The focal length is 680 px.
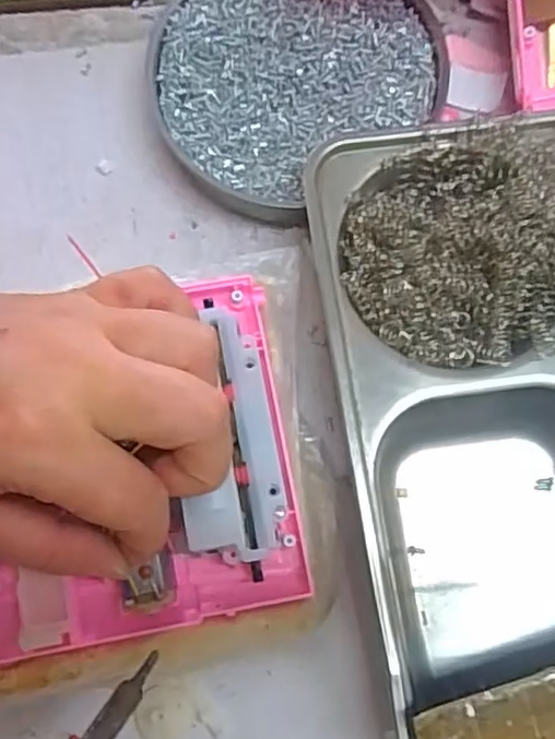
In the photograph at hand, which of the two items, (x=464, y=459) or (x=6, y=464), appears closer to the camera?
(x=6, y=464)

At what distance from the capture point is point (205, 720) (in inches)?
10.42

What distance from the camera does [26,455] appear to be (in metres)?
0.186

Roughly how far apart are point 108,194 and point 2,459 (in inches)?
7.55

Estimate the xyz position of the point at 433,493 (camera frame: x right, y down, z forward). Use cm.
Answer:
(6.7, 5.6, 28.5)

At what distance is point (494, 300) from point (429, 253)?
33mm

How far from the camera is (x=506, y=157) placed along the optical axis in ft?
0.958

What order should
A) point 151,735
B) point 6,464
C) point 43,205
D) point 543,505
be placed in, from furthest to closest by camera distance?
point 43,205 > point 543,505 > point 151,735 > point 6,464

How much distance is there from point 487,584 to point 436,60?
24.2cm

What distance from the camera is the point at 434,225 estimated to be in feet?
0.940

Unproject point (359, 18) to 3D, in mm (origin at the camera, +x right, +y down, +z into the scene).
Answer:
(39, -162, 342)

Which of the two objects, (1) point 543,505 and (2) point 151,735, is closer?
(2) point 151,735

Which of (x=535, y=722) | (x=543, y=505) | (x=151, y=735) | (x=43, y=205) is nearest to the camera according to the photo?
(x=535, y=722)

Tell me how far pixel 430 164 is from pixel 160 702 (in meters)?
0.252

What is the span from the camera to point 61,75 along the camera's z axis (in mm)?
362

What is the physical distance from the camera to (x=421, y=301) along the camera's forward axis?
28.0 cm

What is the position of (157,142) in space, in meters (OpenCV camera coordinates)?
(-0.058, -0.106, 0.341)

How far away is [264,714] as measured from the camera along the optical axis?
0.874 feet

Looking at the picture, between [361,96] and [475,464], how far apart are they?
18.0 centimetres

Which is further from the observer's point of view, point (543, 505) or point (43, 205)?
point (43, 205)

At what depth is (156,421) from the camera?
0.197m

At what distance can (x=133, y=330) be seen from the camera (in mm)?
212

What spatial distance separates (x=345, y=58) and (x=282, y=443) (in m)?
0.195
